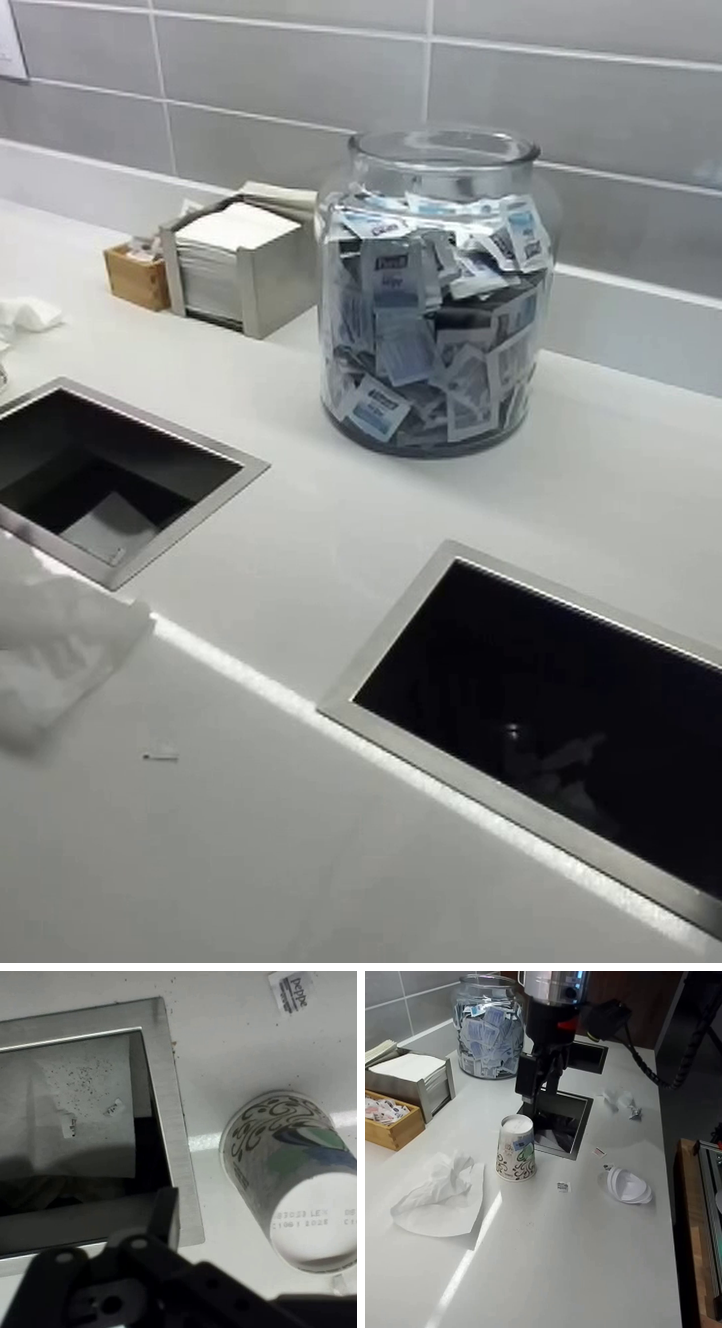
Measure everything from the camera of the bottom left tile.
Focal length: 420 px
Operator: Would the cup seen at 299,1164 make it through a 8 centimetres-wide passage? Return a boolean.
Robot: true
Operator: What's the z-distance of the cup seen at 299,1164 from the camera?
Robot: ~8.3 inches
